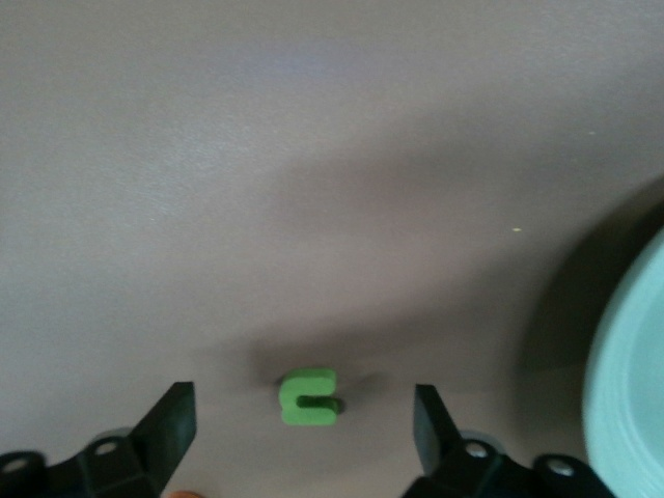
Which is more close to camera, the spot at pixel (610,137) or the spot at pixel (243,387)? Reply in plain English.
=> Should be the spot at pixel (610,137).
distance from camera to the spot at pixel (469,110)? Round it. Reply in plain English.
=> Estimated at 15 centimetres.
How far away does the spot at pixel (485,115) sit from the point where this was shot? Round it. Reply in plain English.
=> Around 15 centimetres.
Estimate how far the spot at pixel (528,199) lies from the spot at pixel (275,350) in the physical scene. Round it. Reply in plain English.
=> 12 centimetres or so.
I need the actual distance from the spot at pixel (360,367) to the spot at pixel (469,110), not the on-screen one. Round it. Reply in plain English.
=> The distance is about 11 centimetres.
What's the straight distance from the spot at pixel (485,115) over to the spot at pixel (243,387)? Round it. Reply in plain English.
=> That's roughly 15 centimetres.
how far away is the spot at pixel (528,199) from the camera in this shot
Round it. Reply in plain English.
=> The camera is 15 centimetres from the spot at pixel (528,199).
Please report the distance between the lens and the spot at pixel (275,350). Round it. Reply in plain English.
=> 18 centimetres.
